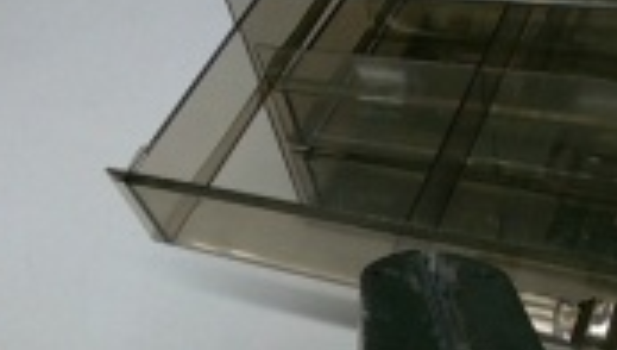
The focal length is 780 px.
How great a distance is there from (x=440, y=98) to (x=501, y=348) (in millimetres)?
159

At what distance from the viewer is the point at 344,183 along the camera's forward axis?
0.279 m

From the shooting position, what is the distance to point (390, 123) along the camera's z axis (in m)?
0.248

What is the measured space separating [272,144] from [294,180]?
18mm

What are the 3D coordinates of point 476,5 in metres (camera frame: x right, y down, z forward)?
(0.050, -0.050, 0.235)

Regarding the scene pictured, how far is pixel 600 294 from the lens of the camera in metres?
0.151

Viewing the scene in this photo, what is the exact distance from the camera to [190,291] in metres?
0.300

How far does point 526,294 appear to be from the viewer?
16.0 cm

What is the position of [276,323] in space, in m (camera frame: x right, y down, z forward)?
(-0.011, 0.054, 0.278)

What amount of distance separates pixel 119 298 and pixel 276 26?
5.07 inches

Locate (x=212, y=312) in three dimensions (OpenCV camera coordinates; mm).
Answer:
(-36, 52, 290)

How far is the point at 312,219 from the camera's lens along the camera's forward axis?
17.6cm

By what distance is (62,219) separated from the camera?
35.1cm

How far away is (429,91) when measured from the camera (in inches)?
9.13

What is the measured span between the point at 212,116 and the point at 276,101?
0.035 m

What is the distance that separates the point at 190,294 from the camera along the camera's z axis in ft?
0.980
